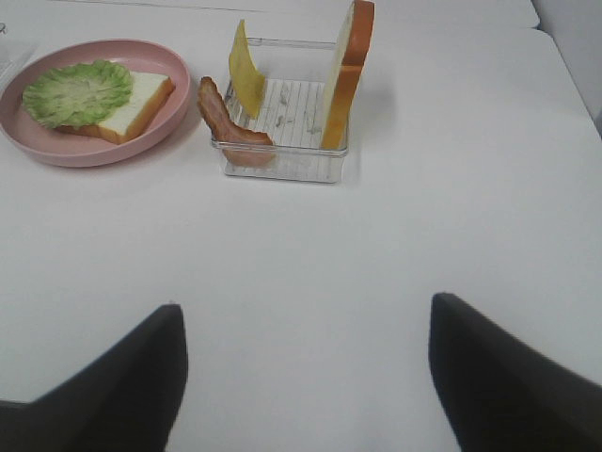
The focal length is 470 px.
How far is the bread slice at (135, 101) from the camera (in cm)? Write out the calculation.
Physical size ≈ 11.0 cm
Opposite edges: (92, 135), (168, 77)
Size in pixels = √((168 - 92)² + (135 - 77)²) = 96 px
Distance from the camera = focal length · physical size / size in pixels = 470 · 11.0 / 96 = 53.9 cm
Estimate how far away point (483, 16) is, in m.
0.677
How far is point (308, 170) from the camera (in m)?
0.462
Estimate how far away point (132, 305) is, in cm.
38.5
